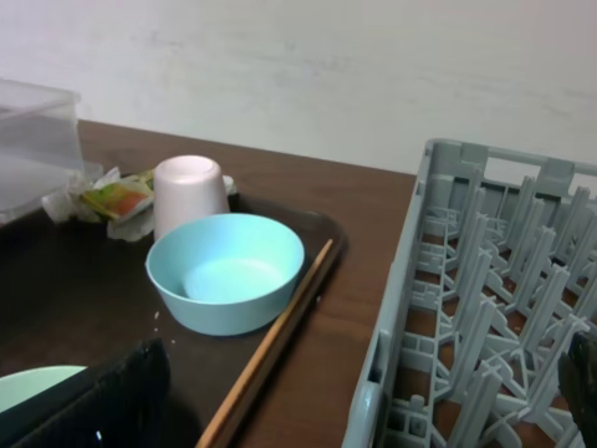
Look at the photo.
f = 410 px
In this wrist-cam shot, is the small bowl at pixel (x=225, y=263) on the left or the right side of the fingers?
For the small bowl at pixel (x=225, y=263), it's left.
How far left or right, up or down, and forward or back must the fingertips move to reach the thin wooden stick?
8.1 cm to the left, 14.0 cm down and 9.8 cm forward to get there.
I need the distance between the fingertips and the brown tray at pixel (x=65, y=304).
approx 31.8 cm
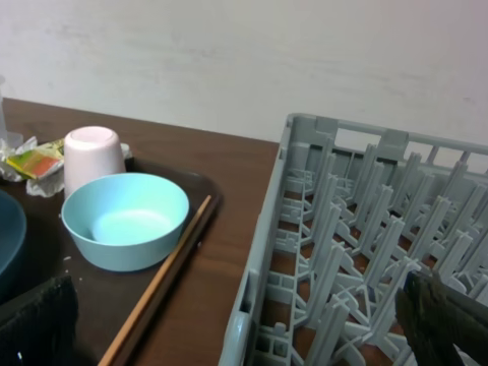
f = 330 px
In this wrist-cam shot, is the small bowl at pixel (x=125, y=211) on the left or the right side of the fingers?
For the small bowl at pixel (x=125, y=211), it's left.
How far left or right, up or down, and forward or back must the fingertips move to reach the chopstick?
8.2 cm to the left, 13.6 cm down and 10.4 cm forward to get there.
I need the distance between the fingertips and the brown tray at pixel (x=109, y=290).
approx 22.7 cm
